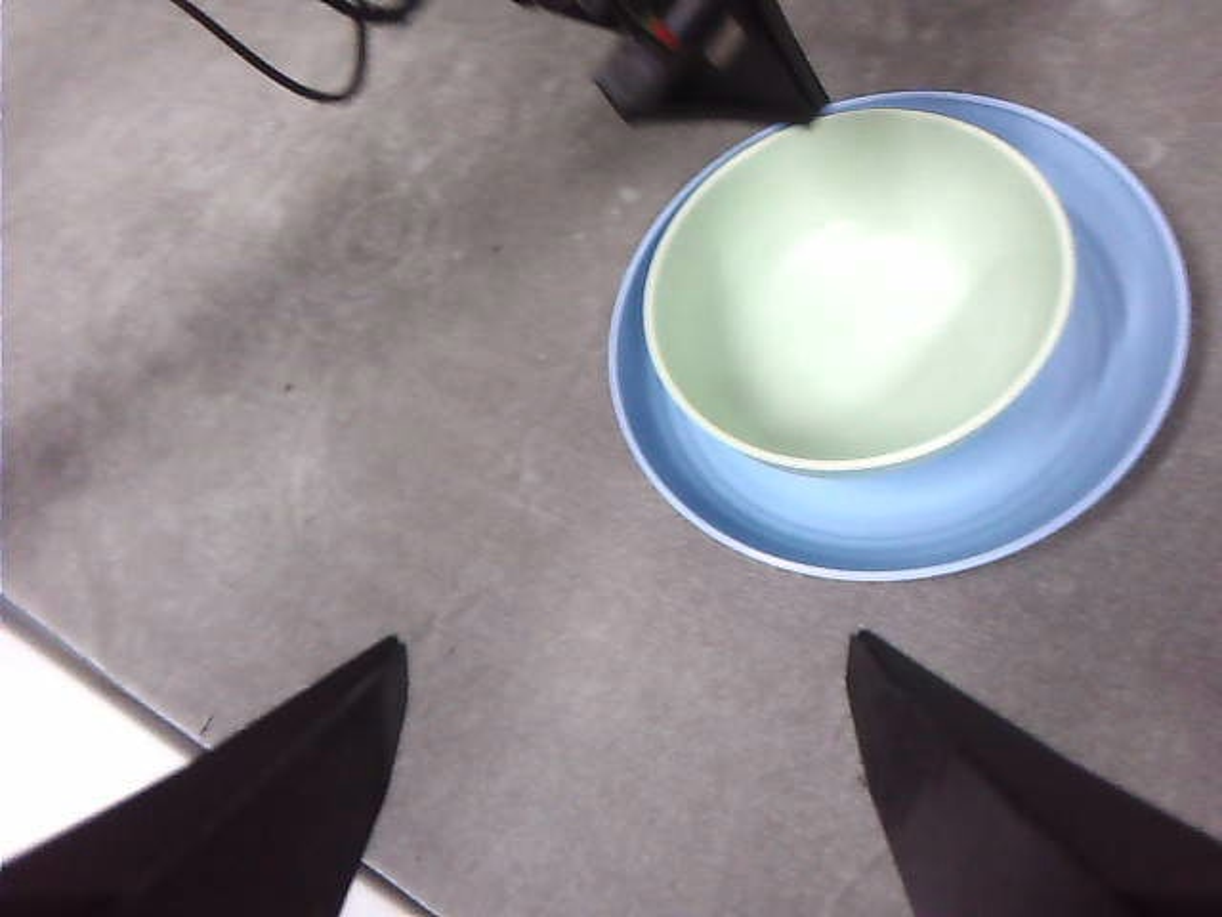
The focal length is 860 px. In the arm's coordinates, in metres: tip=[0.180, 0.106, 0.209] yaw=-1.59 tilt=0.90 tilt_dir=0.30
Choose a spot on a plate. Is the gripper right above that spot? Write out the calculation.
Plate: at (915, 516)
Where the gripper would land: (830, 794)
Offset right in the image ≈ 0.039 m
Offset up in the image ≈ 0.091 m
Image right, in the arm's axes = (cos(yaw), sin(yaw)) = (cos(-1.59), sin(-1.59)) = (-0.019, -1.000)
Image up, in the arm's axes = (-sin(yaw), cos(yaw)) = (1.000, -0.019)
Move = offset right × image right + offset up × image up = 0.039 × (-0.019, -1.000) + 0.091 × (1.000, -0.019) = (0.090, -0.041) m
Goal = tip + move = (0.180, 0.106) + (0.090, -0.041) = (0.270, 0.065) m
Length of the move = √(0.090² + (-0.041)²) = 0.099 m
Lined up (within 0.02 m)? 0.099 ≥ 0.02, so no
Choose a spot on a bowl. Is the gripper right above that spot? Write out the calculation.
Bowl: at (860, 287)
Where the gripper would land: (830, 794)
Offset right in the image ≈ 0.031 m
Offset up in the image ≈ 0.188 m
Image right, in the arm's axes = (cos(yaw), sin(yaw)) = (cos(-1.59), sin(-1.59)) = (-0.019, -1.000)
Image up, in the arm's axes = (-sin(yaw), cos(yaw)) = (1.000, -0.019)
Move = offset right × image right + offset up × image up = 0.031 × (-0.019, -1.000) + 0.188 × (1.000, -0.019) = (0.187, -0.035) m
Goal = tip + move = (0.180, 0.106) + (0.187, -0.035) = (0.367, 0.071) m
Length of the move = √(0.187² + (-0.035)²) = 0.190 m
Lined up (within 0.02 m)? 0.190 ≥ 0.02, so no
